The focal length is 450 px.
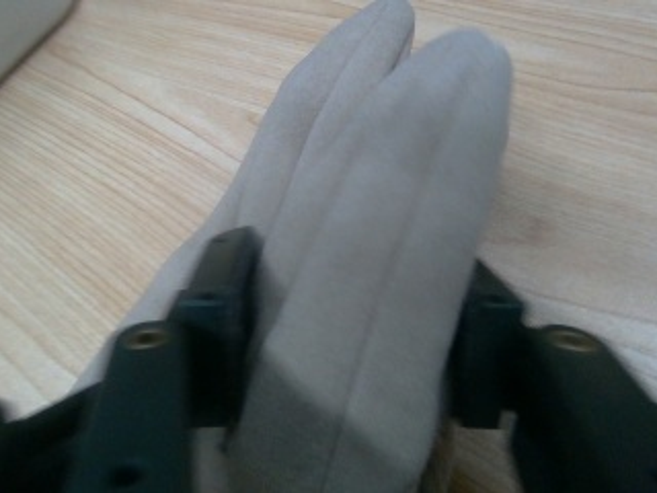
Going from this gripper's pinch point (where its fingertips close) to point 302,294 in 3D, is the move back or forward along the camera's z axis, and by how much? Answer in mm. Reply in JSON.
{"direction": "back", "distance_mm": 29}

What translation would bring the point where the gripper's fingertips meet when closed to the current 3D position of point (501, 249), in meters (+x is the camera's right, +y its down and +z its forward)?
(0.046, -0.008, 0.006)

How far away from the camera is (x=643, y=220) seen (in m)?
0.117

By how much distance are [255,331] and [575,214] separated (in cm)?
8.9

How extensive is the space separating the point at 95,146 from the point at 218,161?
0.169ft

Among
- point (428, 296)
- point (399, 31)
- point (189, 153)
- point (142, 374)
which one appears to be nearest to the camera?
point (142, 374)

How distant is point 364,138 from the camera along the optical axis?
0.096m

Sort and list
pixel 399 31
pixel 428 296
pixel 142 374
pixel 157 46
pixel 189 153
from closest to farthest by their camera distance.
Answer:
pixel 142 374, pixel 428 296, pixel 399 31, pixel 189 153, pixel 157 46

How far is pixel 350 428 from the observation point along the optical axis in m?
0.074

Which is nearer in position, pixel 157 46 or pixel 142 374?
pixel 142 374

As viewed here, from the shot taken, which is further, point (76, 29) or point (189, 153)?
point (76, 29)

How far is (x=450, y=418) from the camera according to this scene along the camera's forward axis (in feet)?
0.278

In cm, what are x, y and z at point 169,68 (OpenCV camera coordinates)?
(-6.3, -7.0, 17.0)

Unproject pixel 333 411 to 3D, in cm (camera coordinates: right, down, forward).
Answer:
(0.1, 2.8, 7.5)

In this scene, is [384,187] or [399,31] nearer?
[384,187]

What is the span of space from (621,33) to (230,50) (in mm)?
129

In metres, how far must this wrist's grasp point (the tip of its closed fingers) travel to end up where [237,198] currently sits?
0.031

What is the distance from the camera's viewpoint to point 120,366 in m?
0.060

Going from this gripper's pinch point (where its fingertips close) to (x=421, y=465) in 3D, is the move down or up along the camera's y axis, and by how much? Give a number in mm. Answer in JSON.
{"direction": "down", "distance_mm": 28}

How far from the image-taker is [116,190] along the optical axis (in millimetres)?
147

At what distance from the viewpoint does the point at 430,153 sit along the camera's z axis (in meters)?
0.092

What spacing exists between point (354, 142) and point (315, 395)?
0.052m

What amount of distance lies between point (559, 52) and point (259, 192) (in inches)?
4.19

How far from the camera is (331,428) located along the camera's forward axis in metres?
0.075

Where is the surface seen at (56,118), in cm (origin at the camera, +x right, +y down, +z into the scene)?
(-10.9, -5.1, 16.8)

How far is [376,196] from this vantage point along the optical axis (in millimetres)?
90
